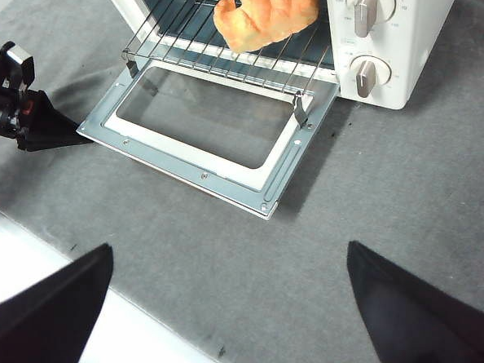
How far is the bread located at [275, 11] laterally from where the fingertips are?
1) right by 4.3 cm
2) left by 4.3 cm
1

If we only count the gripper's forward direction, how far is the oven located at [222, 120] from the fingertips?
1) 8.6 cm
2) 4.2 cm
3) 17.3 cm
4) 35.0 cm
4

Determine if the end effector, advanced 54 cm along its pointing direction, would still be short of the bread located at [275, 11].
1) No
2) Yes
1

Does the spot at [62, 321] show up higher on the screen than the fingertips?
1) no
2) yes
1

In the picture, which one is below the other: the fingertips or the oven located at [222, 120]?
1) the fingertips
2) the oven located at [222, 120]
1

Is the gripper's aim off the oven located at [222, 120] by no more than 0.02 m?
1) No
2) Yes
1

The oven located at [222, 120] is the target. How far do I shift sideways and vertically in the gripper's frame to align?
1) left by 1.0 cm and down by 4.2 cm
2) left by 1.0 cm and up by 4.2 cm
1

